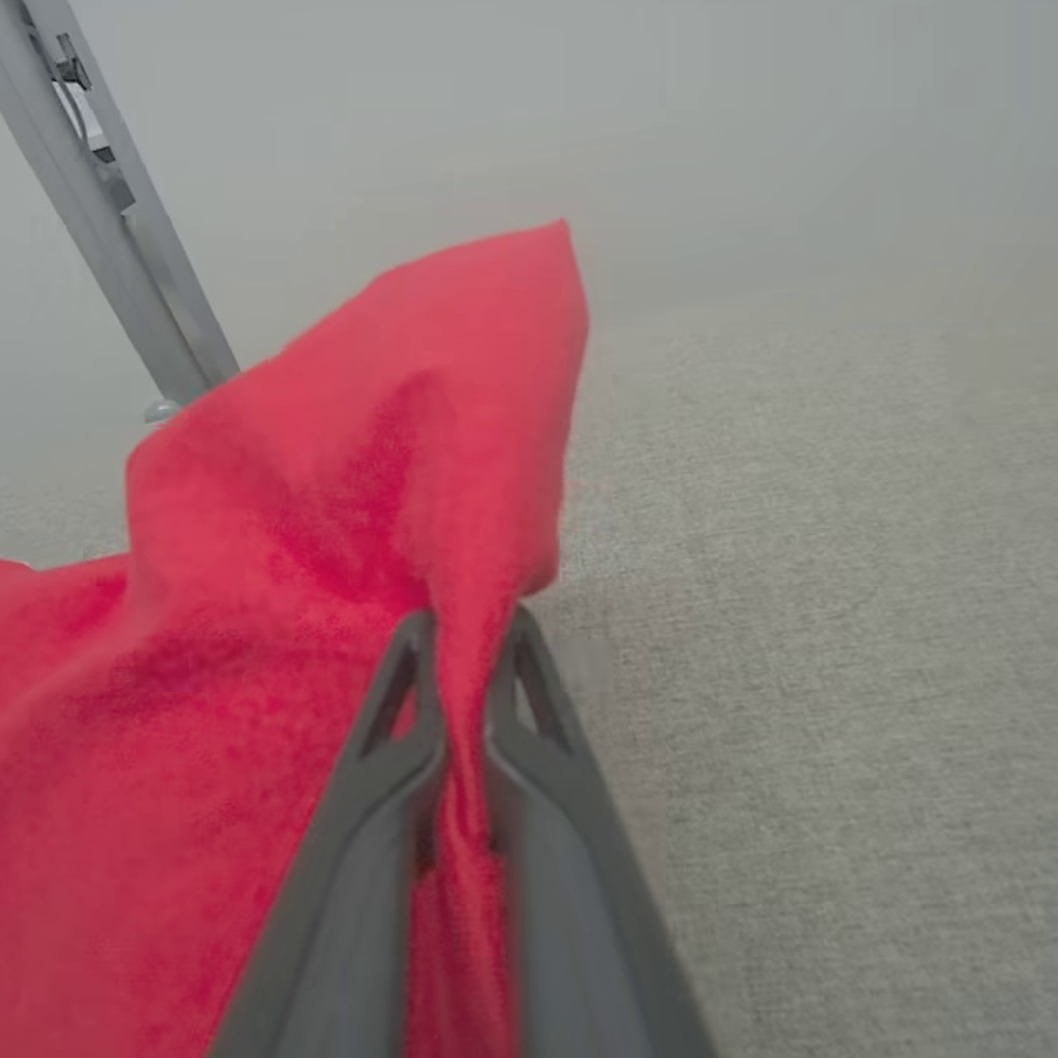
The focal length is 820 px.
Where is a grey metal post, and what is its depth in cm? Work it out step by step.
Location: (148, 255)
Edges: (27, 156), (117, 109)
Apparent size = sqrt((117 - 27)**2 + (156 - 109)**2) = 102 px
Real size ~ 7.1 cm
Depth = focal length * real size / apparent size = 820 * 7.1 / 102 = 57.1 cm
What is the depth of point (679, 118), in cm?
52.3
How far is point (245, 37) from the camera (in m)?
0.509
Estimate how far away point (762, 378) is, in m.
0.287
